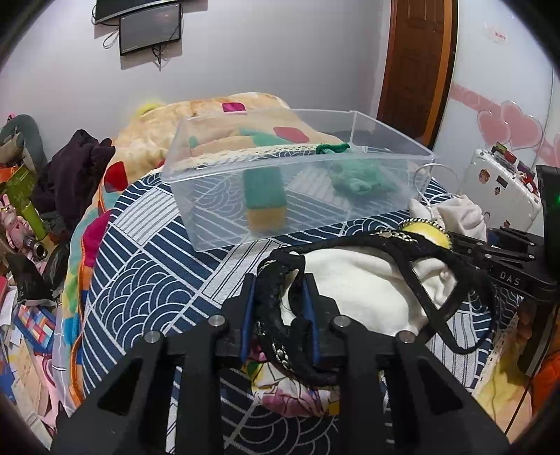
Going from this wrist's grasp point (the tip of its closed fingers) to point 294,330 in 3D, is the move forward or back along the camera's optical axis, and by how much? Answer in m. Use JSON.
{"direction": "back", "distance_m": 0.044}

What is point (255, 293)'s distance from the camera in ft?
0.35

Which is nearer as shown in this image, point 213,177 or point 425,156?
point 213,177

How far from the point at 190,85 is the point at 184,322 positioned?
1.52m

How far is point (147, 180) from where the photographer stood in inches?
10.11

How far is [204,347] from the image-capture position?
0.200ft

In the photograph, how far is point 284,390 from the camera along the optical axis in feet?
0.29

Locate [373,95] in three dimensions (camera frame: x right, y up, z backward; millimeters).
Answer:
(1001, 1405, -1844)

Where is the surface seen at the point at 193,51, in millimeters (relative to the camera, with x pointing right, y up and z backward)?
(-567, 1129, -961)

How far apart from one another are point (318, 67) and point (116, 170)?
5.604 ft

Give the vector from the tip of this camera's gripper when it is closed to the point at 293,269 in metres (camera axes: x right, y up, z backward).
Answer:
(0.008, 0.011, 0.011)

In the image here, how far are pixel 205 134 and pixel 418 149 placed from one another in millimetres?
268

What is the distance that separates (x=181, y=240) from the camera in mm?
174

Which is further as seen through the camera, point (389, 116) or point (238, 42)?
point (389, 116)

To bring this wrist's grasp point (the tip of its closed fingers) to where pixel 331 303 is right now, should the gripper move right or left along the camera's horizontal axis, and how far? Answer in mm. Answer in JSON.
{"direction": "right", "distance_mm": 23}

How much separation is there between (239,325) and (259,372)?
42mm

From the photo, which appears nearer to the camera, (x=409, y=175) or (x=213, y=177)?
(x=213, y=177)

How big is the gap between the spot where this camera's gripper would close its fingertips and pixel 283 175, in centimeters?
6.9

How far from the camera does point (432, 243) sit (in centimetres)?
10.7

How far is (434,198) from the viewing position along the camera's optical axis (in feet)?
0.81

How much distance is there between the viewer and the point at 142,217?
0.636 ft

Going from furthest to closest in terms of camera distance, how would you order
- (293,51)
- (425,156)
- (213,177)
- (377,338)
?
(293,51)
(425,156)
(213,177)
(377,338)

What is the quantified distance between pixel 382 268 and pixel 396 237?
21 millimetres

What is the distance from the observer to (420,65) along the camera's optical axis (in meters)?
1.20

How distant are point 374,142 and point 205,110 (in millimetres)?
593

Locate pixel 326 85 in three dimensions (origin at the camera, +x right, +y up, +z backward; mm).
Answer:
(403, 1241, -1578)

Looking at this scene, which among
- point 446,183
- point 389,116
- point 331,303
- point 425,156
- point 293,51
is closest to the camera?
point 331,303
